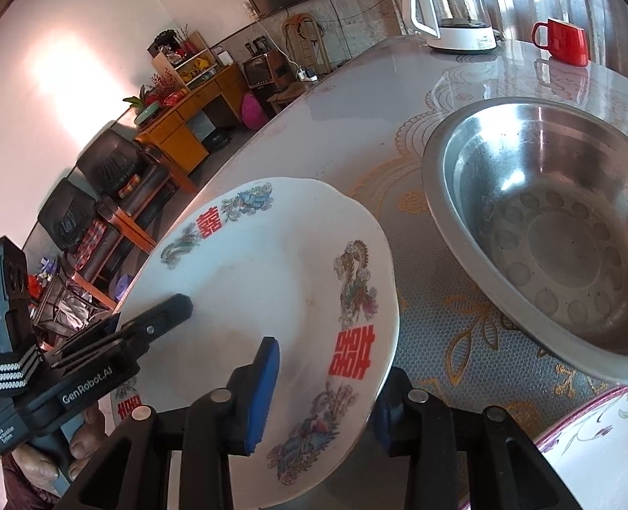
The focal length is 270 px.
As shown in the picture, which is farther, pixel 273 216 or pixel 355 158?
pixel 355 158

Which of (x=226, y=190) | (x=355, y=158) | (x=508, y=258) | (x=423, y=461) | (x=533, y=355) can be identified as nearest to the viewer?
(x=423, y=461)

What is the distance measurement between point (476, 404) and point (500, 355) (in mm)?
25

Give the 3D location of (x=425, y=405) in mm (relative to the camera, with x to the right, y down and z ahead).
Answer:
(33, 44, 66)

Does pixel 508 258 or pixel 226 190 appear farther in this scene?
pixel 226 190

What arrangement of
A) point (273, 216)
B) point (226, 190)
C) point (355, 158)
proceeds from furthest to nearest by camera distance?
point (226, 190)
point (355, 158)
point (273, 216)

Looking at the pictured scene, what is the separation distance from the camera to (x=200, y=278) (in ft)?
0.586

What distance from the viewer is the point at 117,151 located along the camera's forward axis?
6.204 feet

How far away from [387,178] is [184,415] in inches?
7.54

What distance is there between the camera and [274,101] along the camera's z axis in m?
1.774

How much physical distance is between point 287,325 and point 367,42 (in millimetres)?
2051

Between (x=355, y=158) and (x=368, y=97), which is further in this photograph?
(x=368, y=97)

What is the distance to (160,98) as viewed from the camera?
2.016m

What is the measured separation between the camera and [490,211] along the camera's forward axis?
0.132 m

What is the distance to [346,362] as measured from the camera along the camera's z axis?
9.7 cm

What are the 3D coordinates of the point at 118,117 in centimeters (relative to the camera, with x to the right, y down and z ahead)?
(-194.5, -141.7, 191.9)

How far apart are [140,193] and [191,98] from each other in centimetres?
98.9

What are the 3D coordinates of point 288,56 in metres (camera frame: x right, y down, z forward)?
(-0.212, -1.634, 1.779)

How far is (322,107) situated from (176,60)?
2.841 meters

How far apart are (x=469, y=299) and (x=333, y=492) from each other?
0.117 m

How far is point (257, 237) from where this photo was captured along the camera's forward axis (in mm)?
173

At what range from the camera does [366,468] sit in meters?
0.093

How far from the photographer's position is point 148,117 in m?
1.957
